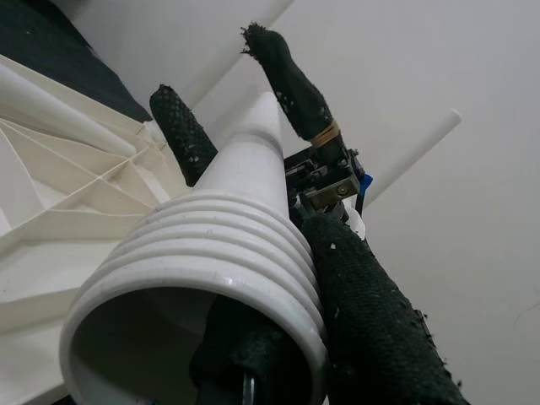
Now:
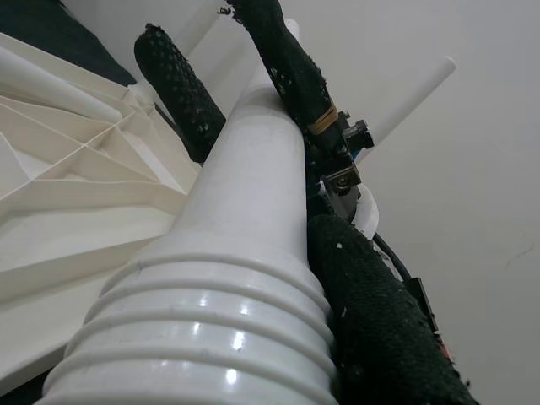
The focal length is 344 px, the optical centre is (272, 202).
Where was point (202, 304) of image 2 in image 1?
moved
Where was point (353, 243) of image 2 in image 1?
on the gripper
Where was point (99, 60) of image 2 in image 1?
[117, 97]
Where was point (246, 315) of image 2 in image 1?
moved
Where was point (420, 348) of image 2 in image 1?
on the gripper
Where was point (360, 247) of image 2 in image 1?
on the gripper
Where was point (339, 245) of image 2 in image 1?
on the gripper
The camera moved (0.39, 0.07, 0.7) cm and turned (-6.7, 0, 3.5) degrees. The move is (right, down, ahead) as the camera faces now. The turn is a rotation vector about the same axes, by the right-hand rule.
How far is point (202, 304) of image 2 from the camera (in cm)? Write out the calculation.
Same point in image 1: it moved, so can't triangulate
Depth by eye ~ 6.3 cm
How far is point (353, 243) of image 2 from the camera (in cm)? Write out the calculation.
Same point in image 1: it moves with the camera, so can't triangulate
Depth by eye ~ 8.0 cm
